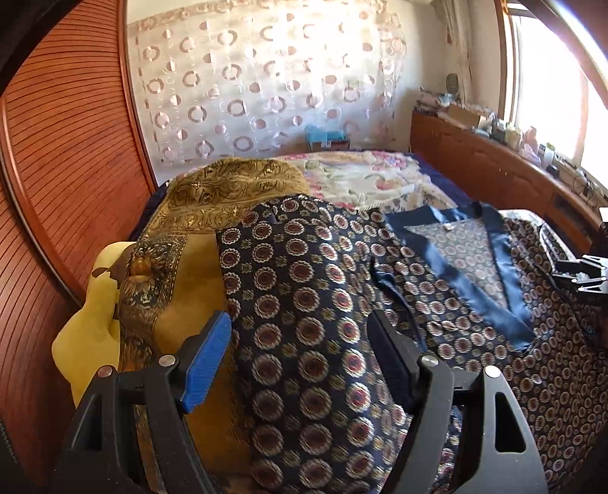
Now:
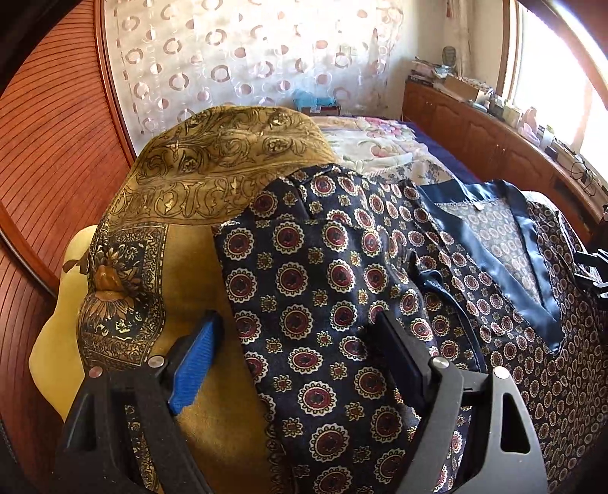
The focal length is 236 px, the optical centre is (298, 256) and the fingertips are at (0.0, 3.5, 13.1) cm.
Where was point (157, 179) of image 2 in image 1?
[184, 207]
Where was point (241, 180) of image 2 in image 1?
[240, 207]
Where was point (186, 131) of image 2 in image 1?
[205, 175]
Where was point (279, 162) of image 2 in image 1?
[266, 195]
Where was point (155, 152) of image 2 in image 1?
[183, 188]
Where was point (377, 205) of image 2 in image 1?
[342, 222]
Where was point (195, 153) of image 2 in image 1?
[211, 191]
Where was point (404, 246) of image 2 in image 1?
[366, 253]
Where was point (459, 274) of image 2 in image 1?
[415, 280]
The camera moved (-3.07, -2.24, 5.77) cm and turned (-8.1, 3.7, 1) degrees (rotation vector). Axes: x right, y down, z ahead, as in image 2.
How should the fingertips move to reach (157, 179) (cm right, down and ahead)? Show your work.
In image 1: (184, 207)
Lens distortion: too large to triangulate
Estimated depth ≈ 14.4 cm
Right of the camera ≈ -10.3 cm
Down from the camera ≈ -5.6 cm
From the fingertips = (right, down, depth) − fingertips = (-10.3, -5.6, 14.4) − (0.0, 3.5, 13.1) = (-10.3, -9.1, 1.3) cm
Would the fingertips close on that exact spot? no
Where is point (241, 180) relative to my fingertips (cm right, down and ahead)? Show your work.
In image 1: (240, 207)
Lens distortion: small
With the camera's turn undone = (240, 207) rotated by (8.1, -3.7, -1) degrees = (220, 171)
Parallax in x = 220 − 241 = -21 px
Pixels from centre = 220 − 298 = -78 px
Depth = (focal length × move right − pixels from centre × move ahead) ÷ parallax = (236 × (-3.07) − (-78) × 5.77) ÷ (-21) = (-724.52 − (-450.06)) ÷ (-21) = -274.46 ÷ (-21) = 13.1 cm
Right of the camera ≈ -3.3 cm
Down from the camera ≈ -4.4 cm
From the fingertips = (right, down, depth) − fingertips = (-3.3, -4.4, 13.1) − (0.0, 3.5, 13.1) = (-3.3, -7.9, 0.0) cm
Would the fingertips close on that exact spot? no
